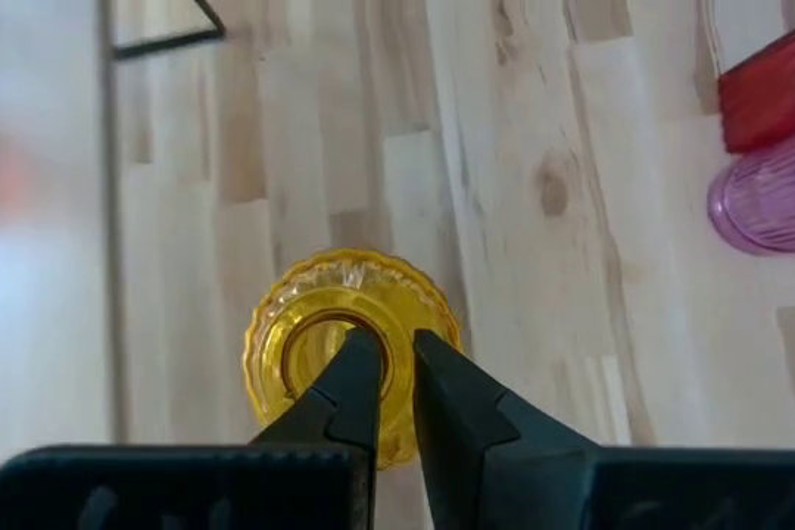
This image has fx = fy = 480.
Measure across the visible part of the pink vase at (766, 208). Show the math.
Real size ≈ 6.2 cm
Opposite edges: (766, 149), (766, 255)
Size in the image = 255 − 149 = 106 px
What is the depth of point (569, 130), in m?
0.319
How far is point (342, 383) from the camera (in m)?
0.076
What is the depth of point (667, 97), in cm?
31.1
